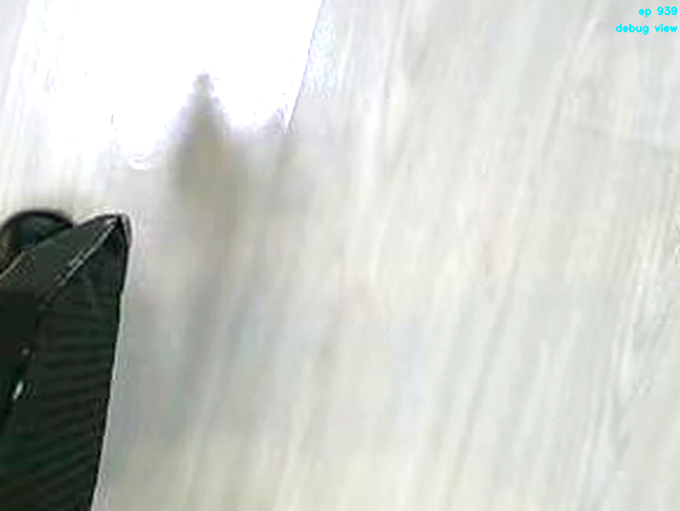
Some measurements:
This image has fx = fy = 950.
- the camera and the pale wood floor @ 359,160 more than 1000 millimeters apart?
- No.
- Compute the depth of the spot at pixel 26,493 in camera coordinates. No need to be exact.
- Roughly 78 millimeters.
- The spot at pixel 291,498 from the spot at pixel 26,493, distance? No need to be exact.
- Roughly 605 millimeters.
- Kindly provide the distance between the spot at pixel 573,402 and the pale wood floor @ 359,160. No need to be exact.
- Roughly 233 millimeters.
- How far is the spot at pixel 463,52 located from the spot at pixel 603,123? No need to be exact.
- Roughly 113 millimeters.
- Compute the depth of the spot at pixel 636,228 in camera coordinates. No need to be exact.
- Roughly 674 millimeters.
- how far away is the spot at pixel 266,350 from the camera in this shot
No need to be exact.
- Roughly 643 millimeters.
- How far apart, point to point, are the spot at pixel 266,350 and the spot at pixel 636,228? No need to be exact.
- Roughly 272 millimeters.
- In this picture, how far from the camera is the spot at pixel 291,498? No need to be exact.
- Roughly 665 millimeters.
